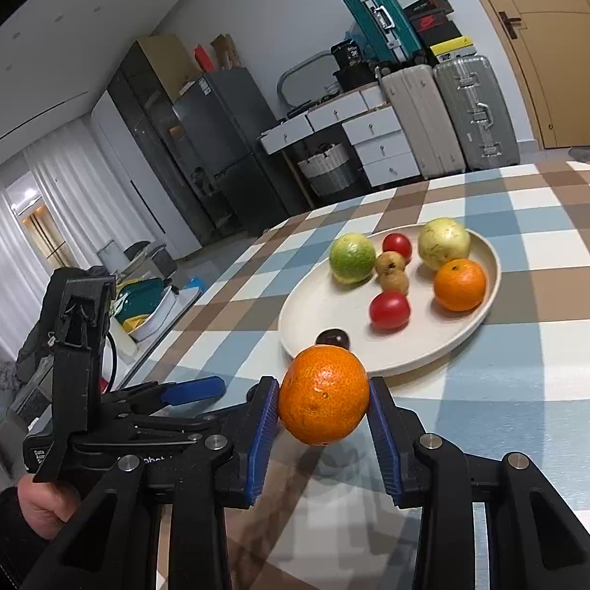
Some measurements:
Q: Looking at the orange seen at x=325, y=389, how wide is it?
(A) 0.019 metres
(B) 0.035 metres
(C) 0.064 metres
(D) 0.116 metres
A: B
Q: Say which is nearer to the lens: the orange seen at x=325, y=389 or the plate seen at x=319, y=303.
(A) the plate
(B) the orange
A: B
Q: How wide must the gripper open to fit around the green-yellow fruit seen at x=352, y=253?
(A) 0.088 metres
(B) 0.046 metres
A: B
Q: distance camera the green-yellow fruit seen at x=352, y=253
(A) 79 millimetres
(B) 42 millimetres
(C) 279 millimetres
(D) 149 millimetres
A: C
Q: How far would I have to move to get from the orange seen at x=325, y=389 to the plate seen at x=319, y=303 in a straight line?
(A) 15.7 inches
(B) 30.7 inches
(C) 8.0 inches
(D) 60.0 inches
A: C
